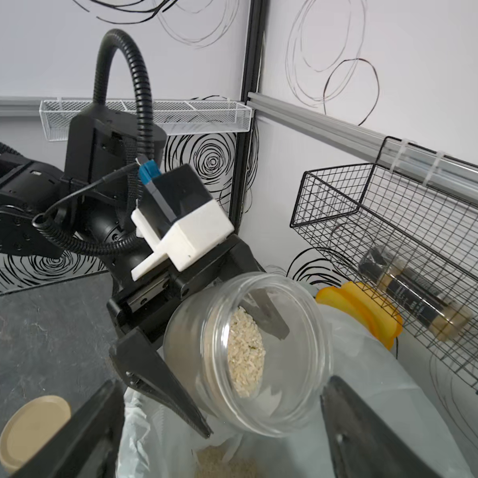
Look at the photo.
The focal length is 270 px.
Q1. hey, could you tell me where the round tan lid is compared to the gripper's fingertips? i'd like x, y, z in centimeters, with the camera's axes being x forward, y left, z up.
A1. (25.9, 24.0, -16.9)

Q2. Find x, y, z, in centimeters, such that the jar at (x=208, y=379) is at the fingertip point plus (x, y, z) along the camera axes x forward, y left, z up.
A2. (3.6, 0.8, -1.4)

